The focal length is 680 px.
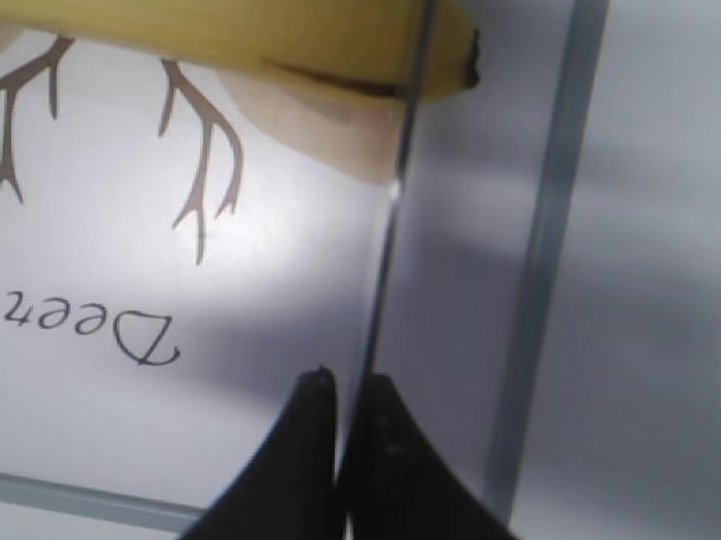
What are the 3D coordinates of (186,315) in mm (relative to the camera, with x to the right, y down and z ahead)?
(-46, 12, 177)

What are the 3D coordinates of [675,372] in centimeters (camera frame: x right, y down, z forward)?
(8.2, 2.7, 18.4)

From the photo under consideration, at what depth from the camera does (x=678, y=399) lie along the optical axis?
185 millimetres

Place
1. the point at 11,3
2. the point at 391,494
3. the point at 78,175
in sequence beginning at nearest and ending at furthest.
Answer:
the point at 391,494, the point at 11,3, the point at 78,175

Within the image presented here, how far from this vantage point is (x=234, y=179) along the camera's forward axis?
17.1 cm

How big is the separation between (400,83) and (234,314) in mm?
75

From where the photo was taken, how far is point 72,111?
0.553 ft

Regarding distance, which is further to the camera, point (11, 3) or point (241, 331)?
point (241, 331)

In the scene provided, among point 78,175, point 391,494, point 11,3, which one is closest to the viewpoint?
point 391,494

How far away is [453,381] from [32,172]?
0.121 m

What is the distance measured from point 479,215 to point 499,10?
0.050 meters

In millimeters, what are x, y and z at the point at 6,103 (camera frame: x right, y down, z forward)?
(-89, -42, 168)

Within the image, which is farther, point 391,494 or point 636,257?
point 636,257

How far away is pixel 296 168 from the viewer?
0.171 metres

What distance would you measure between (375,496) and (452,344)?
97 millimetres

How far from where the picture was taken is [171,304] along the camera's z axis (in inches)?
6.97

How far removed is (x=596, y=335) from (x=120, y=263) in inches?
4.94

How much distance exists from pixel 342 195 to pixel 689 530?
0.426ft

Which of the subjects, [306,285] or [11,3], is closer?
[11,3]

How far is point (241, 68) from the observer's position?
142mm

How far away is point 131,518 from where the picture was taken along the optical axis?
0.615 feet

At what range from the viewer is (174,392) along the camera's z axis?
0.181 meters

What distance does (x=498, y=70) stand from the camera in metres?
0.168
